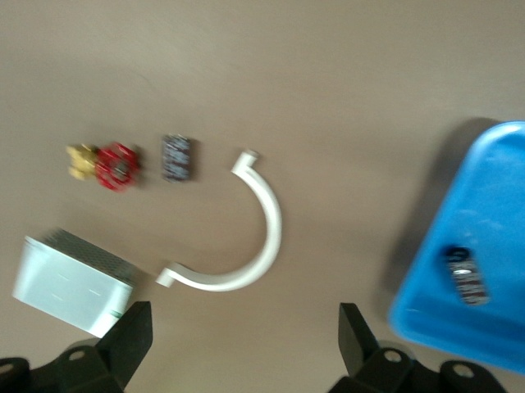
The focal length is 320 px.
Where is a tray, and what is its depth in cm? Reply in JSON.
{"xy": [483, 221], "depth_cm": 34.5}
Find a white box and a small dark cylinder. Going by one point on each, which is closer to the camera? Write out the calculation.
White box: at (74, 282), depth: about 38.4 cm
Small dark cylinder: at (176, 157), depth: about 33.5 cm
Compare the depths: 33.5 < 38.4
Closer to the camera: small dark cylinder
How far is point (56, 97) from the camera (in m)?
0.35
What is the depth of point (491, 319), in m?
0.38
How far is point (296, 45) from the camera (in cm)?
31.4
